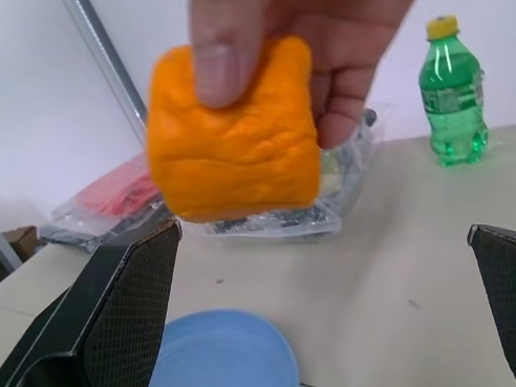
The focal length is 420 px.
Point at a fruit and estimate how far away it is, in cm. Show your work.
Pixel: (232, 132)
Endpoints: (146, 139), (313, 122)
Span in the image = sqrt((313 - 146)**2 + (139 - 122)**2) = 168 px
True span ~ 5.4 cm
Distance from the camera = focal length * true span / span in the image = 420 * 5.4 / 168 = 13.5 cm
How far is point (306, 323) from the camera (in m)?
0.363
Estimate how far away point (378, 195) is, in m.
0.495
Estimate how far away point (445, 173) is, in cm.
49.2
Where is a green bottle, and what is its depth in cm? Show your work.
Pixel: (452, 92)
Endpoints: (447, 16), (457, 162)
Span in the image = sqrt((457 - 447)**2 + (162 - 16)**2) = 146 px
True span ~ 16.6 cm
Distance from the camera = focal length * true span / span in the image = 420 * 16.6 / 146 = 47.8 cm
